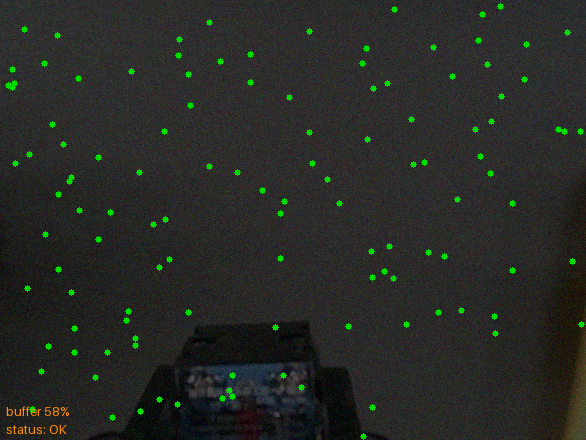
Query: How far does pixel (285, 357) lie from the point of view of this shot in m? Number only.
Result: 0.140
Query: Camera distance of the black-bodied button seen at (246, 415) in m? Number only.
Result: 0.135
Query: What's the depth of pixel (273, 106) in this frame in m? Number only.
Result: 0.383
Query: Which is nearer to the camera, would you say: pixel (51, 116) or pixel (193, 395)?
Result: pixel (193, 395)
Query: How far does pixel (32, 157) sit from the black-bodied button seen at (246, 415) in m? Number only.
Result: 0.322
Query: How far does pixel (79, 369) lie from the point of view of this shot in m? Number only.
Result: 0.437
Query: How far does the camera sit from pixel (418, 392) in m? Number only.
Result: 0.436
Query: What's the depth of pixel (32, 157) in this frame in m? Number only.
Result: 0.395
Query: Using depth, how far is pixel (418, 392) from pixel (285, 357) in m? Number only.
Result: 0.325
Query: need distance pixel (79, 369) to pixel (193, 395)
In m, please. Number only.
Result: 0.338
